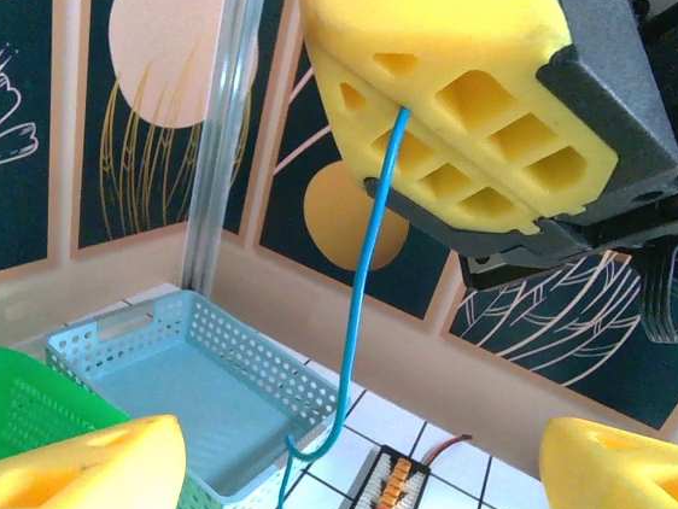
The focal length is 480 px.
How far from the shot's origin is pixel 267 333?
86.2 centimetres

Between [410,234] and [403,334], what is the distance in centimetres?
16.2

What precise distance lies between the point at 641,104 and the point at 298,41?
698 mm

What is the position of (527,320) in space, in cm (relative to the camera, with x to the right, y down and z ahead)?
(26.7, 9.3, 66.2)

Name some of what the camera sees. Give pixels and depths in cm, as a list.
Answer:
- light blue basket [176, 386]: 61.4 cm
- black connector board [386, 499]: 51.4 cm

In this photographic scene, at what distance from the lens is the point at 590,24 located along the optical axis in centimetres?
7.3

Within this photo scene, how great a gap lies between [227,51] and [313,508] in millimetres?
637

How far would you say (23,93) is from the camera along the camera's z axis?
504 millimetres

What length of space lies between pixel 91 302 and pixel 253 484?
1.394ft

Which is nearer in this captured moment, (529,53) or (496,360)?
(529,53)

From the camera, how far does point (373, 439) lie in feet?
2.057

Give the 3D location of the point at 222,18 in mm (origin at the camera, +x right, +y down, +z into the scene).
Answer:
(-170, -345, 707)

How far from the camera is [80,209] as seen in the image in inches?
24.53

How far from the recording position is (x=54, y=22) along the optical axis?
0.504 metres

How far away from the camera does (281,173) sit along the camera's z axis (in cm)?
77.3

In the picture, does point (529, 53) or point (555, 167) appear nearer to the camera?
point (529, 53)

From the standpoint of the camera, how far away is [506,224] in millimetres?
105

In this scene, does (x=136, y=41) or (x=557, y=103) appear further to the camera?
(x=136, y=41)
